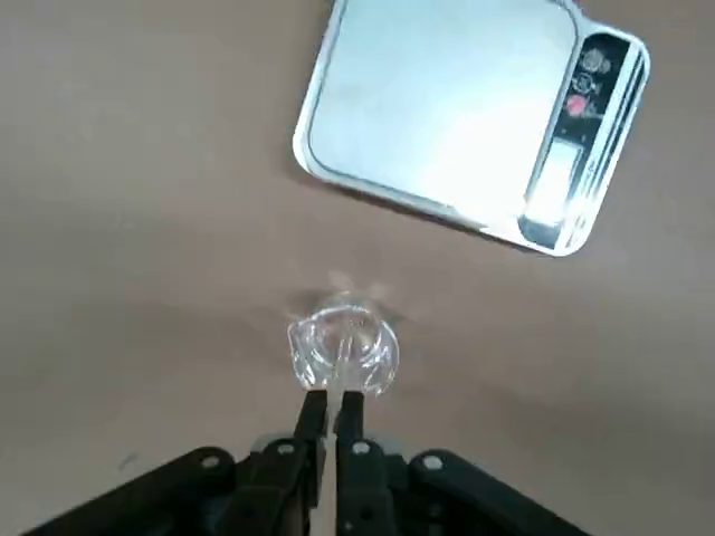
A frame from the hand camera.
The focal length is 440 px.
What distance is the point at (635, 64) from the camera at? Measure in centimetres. 27.5 centimetres
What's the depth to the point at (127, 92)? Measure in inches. 11.3 inches
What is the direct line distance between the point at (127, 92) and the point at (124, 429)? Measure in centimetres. 23.8 centimetres
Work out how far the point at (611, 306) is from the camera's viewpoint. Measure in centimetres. 31.4 centimetres
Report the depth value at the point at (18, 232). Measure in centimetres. 29.7 centimetres
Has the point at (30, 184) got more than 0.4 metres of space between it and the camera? no
